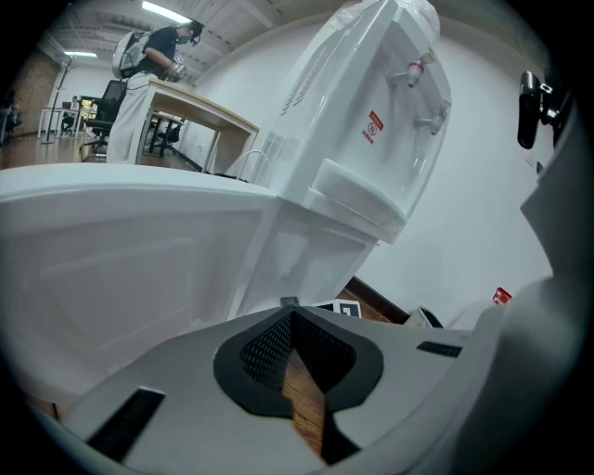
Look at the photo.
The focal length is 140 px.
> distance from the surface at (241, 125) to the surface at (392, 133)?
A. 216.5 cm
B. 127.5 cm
B
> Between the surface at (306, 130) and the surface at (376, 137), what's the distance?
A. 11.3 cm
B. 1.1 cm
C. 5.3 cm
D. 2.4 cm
A
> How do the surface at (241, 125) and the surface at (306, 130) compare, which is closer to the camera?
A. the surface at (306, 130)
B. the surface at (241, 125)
A
